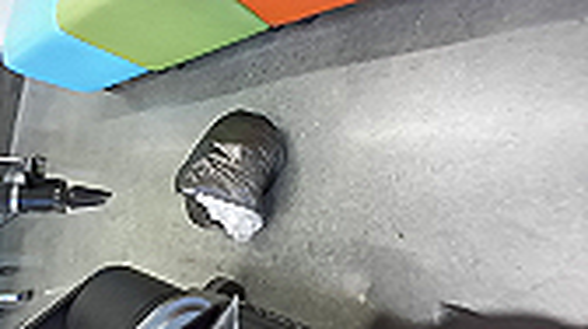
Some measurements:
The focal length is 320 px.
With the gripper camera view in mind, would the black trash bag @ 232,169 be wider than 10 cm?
yep
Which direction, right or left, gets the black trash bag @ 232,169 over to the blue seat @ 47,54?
left
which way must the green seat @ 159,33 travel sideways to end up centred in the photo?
right
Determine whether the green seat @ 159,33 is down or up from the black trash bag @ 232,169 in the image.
up
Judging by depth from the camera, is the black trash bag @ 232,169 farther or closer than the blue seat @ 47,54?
closer
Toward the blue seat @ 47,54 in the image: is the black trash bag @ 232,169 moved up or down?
up
